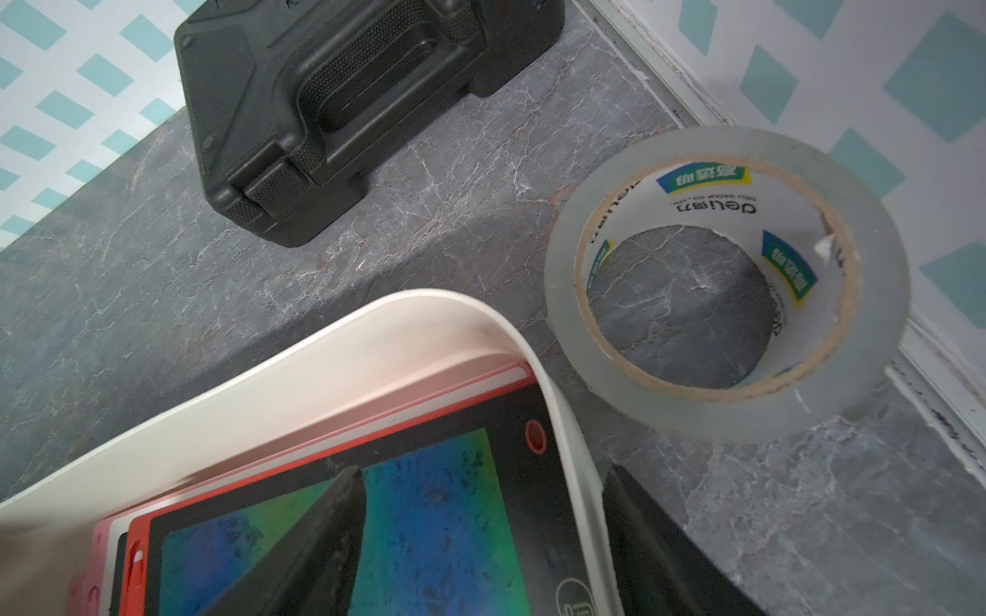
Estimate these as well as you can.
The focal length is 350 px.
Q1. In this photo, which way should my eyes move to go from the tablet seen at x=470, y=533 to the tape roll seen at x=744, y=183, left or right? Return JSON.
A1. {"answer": "right"}

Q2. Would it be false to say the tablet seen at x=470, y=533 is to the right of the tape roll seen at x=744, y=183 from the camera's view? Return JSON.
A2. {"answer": "yes"}

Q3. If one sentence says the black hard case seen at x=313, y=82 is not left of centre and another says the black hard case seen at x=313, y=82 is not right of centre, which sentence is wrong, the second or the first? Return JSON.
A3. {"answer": "the first"}

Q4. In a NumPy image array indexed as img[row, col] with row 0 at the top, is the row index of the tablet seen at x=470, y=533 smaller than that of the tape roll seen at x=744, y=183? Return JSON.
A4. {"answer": "no"}

